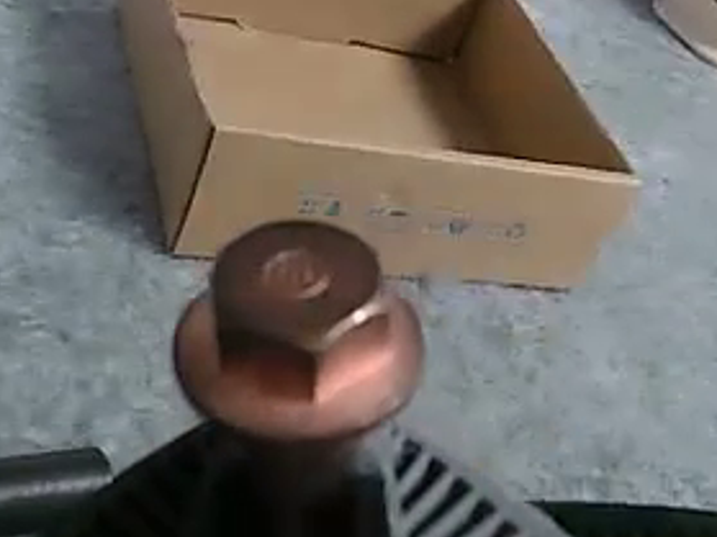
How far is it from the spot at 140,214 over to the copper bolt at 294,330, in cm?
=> 29.5 cm.
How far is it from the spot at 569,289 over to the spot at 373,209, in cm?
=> 9.6 cm.
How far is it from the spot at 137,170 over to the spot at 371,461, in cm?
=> 29.9 cm.
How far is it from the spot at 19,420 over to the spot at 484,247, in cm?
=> 17.8 cm.
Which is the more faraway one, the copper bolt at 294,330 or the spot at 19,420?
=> The spot at 19,420.
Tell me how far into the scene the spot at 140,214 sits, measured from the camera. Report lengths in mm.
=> 384 mm.
